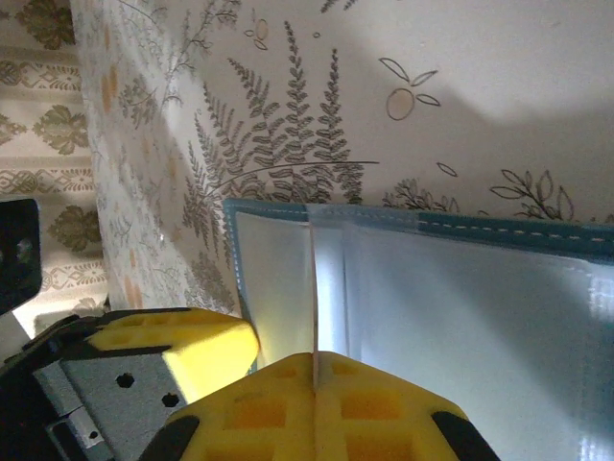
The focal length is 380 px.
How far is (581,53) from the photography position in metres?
0.063

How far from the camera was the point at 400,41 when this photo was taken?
3.60 inches

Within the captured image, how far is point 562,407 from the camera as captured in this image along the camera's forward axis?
0.074 m

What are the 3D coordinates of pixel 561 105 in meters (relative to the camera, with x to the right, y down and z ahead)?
(0.045, -0.022, 0.067)

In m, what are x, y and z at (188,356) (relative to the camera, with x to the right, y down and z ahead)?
(-0.044, 0.046, 0.135)

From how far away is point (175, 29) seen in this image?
20.3 centimetres

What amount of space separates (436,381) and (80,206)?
59.0 cm

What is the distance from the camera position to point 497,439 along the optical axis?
0.087m

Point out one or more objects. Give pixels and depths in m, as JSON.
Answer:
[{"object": "pouch", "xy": [479, 288], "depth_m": 0.084}]

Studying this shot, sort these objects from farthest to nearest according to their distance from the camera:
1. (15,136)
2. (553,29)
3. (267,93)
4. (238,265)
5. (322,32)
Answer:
(15,136) > (238,265) > (267,93) > (322,32) > (553,29)

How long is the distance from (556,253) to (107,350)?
0.142 m

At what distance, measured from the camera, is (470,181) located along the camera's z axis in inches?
3.23

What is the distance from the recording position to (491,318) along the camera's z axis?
83 millimetres

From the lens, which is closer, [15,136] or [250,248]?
[250,248]

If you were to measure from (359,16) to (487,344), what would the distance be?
89 mm

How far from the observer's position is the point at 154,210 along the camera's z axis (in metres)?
0.279

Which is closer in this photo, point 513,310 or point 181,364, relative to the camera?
point 513,310

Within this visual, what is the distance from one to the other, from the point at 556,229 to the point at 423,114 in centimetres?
3.9
